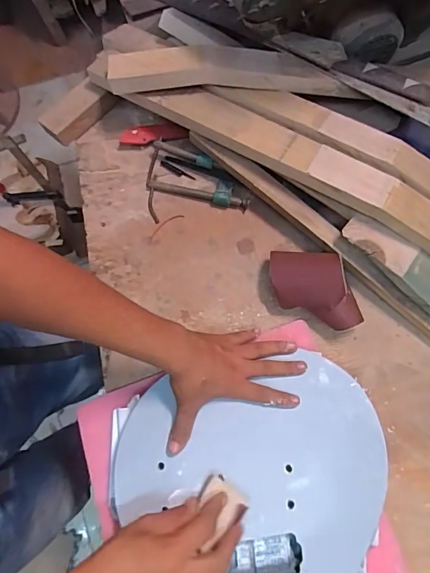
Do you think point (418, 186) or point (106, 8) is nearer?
point (418, 186)

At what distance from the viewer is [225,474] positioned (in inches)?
20.10

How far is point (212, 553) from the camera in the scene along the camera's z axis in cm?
44.8

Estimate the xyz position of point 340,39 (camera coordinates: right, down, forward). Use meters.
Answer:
(0.203, -0.402, 0.604)

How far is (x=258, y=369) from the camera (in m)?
0.54

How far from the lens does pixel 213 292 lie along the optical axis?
0.63 metres

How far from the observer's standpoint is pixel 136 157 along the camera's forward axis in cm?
69.8

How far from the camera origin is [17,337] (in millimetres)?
640

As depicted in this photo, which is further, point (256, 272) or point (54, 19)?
point (54, 19)

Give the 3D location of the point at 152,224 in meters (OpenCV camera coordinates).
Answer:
(-0.096, -0.103, 0.664)

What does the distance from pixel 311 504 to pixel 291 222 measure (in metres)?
0.37

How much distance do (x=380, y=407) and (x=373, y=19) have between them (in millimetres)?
584

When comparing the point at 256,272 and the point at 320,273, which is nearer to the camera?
the point at 320,273

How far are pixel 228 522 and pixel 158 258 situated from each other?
0.36 metres

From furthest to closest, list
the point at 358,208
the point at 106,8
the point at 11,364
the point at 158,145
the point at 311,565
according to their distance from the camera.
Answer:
the point at 106,8, the point at 158,145, the point at 11,364, the point at 358,208, the point at 311,565

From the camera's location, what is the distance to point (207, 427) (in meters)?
0.53

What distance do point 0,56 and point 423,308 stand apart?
5.914 feet

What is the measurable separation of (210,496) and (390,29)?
0.69 metres

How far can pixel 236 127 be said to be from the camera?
58.8 cm

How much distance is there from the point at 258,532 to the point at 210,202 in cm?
44.9

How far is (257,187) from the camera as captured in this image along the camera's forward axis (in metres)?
0.61

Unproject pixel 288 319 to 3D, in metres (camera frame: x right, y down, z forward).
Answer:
(0.113, 0.046, 0.611)

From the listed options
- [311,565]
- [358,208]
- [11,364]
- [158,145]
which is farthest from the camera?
[158,145]
